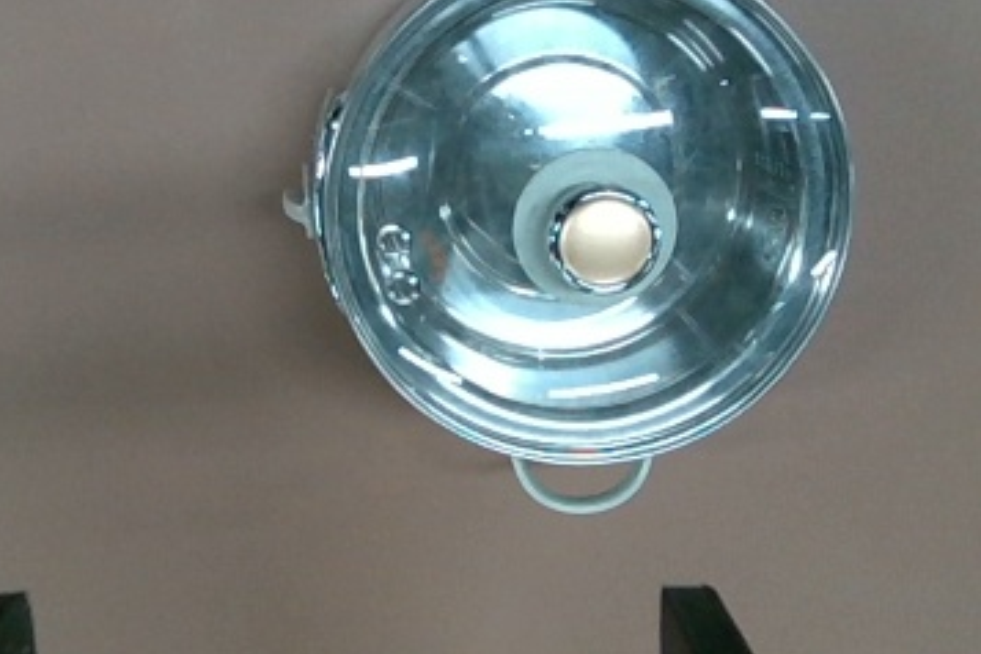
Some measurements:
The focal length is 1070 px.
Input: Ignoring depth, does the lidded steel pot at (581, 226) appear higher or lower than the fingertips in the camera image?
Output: higher
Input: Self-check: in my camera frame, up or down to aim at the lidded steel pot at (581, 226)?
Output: up
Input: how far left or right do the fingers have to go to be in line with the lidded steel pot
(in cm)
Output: 8.0 cm to the right
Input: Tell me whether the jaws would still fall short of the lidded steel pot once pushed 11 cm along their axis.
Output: yes
